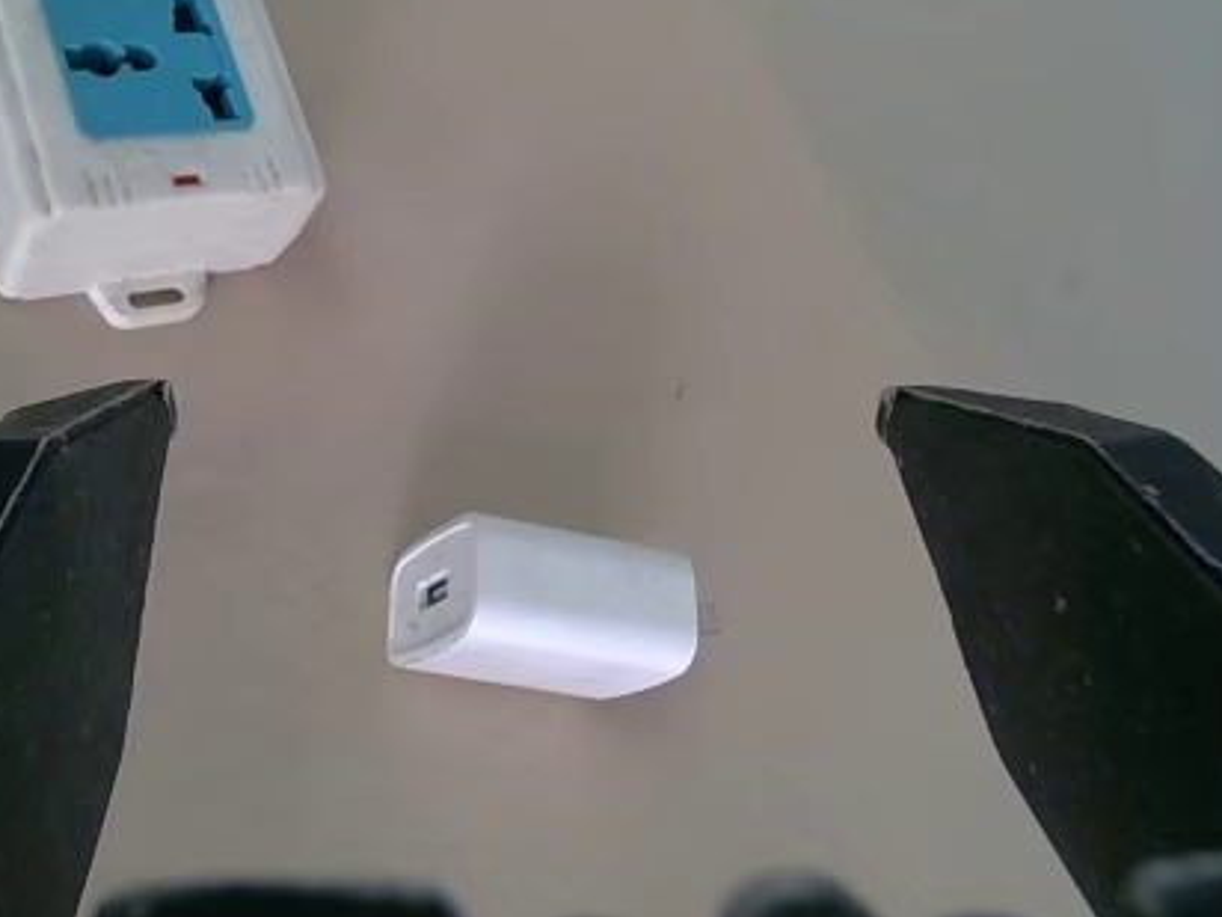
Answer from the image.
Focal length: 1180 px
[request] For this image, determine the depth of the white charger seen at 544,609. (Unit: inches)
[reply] 8.2 in.
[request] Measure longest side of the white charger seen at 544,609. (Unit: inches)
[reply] 2.3 in.
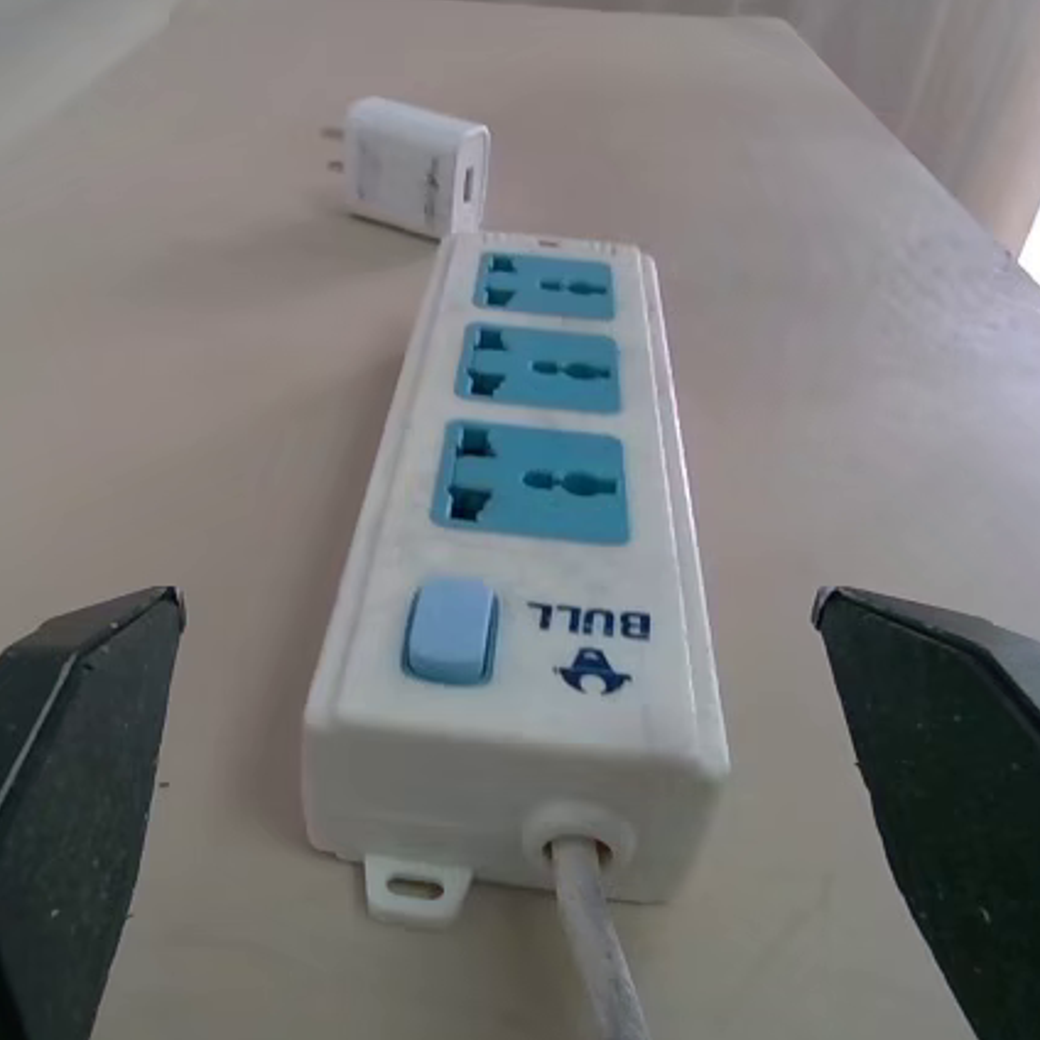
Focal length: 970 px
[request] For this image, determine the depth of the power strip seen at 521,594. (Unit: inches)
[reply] 5.7 in.
